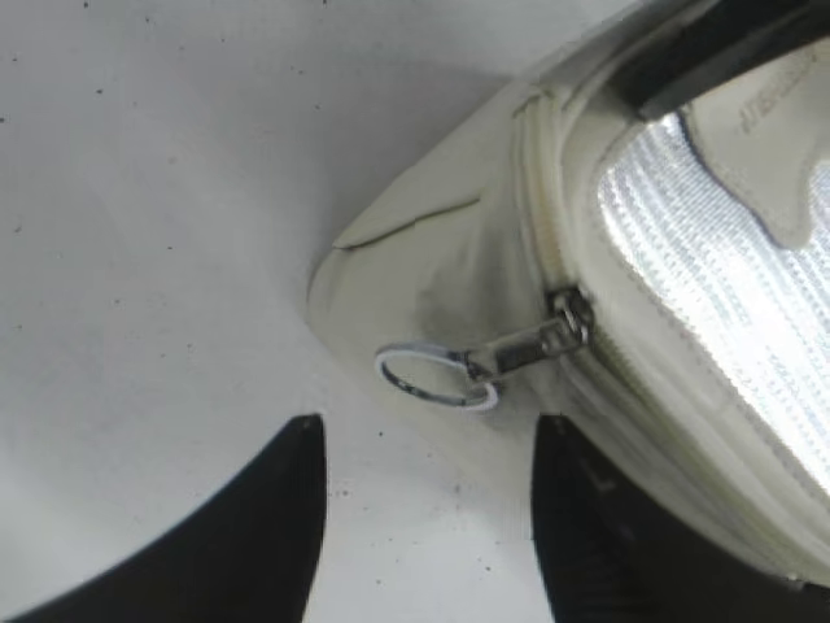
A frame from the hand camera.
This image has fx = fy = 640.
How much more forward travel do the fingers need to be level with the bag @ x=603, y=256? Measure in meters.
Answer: 0.020 meters
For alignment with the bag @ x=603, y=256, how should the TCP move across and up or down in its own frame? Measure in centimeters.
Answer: right 3.4 centimeters / up 3.7 centimeters
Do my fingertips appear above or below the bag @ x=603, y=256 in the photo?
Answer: below
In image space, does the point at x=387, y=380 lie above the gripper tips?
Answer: yes
